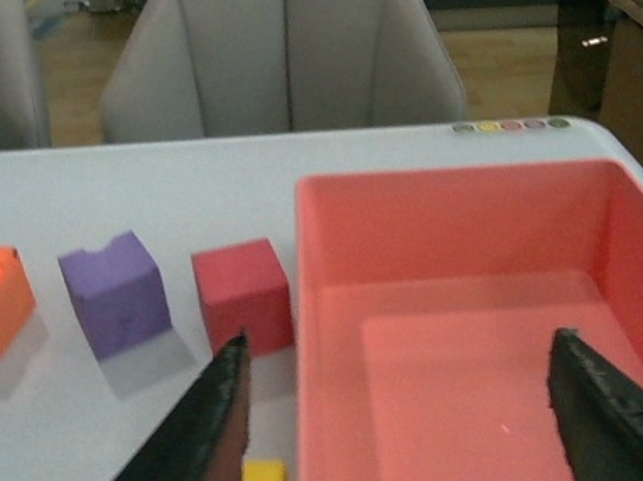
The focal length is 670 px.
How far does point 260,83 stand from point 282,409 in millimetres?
591

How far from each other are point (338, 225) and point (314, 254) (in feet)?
0.094

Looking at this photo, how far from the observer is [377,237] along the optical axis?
0.523m

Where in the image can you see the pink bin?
(449,198)

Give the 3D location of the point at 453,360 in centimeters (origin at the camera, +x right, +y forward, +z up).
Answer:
(9.3, 48.3, -8.4)

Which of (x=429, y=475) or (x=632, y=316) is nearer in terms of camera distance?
(x=429, y=475)

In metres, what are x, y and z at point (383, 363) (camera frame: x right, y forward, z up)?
(0.044, 0.482, -0.087)

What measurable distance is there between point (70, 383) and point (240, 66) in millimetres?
567

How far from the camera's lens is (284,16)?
0.921m

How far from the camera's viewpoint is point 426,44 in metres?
0.866

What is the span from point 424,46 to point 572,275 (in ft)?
1.421

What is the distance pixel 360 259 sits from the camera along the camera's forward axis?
1.752ft

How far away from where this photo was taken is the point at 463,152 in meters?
0.739

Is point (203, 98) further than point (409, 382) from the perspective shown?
Yes

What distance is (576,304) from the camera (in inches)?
20.44

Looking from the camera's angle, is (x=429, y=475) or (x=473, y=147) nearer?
(x=429, y=475)

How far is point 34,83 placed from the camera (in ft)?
2.876

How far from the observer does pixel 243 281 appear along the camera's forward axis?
467 mm
